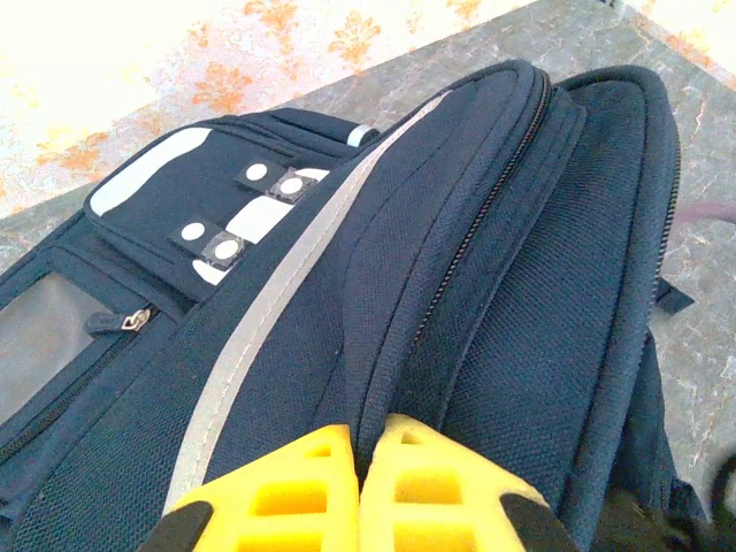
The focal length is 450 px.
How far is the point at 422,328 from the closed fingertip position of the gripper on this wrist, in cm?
2.7

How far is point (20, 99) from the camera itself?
0.349 m

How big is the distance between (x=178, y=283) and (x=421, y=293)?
0.688 feet

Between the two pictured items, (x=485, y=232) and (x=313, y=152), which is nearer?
(x=485, y=232)

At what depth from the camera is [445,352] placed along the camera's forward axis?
98mm

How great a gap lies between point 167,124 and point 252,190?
17.5cm

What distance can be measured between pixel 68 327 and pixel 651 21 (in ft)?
2.128

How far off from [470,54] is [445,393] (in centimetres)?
49.2

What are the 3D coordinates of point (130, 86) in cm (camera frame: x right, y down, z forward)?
(-19.8, -16.3, 38.3)

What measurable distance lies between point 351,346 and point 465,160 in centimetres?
5.4

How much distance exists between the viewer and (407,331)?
0.295 ft

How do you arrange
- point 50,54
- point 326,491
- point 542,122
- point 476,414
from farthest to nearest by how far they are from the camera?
point 50,54
point 542,122
point 476,414
point 326,491

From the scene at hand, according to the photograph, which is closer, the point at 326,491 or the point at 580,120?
the point at 326,491

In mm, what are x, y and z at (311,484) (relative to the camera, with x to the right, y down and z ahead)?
(-8, 32, 70)

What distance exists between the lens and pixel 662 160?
0.103 m

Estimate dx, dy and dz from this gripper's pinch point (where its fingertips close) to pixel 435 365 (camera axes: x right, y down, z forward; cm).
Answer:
(1.4, -1.6, 0.3)

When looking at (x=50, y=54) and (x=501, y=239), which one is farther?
(x=50, y=54)

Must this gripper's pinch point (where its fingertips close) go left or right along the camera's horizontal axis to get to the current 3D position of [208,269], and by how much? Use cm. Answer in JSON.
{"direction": "left", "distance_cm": 9.3}

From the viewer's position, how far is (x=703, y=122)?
1.423ft

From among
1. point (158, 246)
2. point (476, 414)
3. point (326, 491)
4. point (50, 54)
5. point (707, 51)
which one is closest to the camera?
point (326, 491)

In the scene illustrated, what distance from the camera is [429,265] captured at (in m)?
0.096

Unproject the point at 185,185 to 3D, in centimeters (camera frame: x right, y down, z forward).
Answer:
(-12.3, -6.4, 31.5)

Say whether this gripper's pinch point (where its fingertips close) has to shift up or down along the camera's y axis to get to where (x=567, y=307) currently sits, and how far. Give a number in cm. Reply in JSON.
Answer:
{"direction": "up", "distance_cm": 2.8}

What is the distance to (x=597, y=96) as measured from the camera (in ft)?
0.443

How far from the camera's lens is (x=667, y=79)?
466 millimetres

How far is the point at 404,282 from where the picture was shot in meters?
0.096

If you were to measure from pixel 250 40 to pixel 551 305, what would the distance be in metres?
0.404
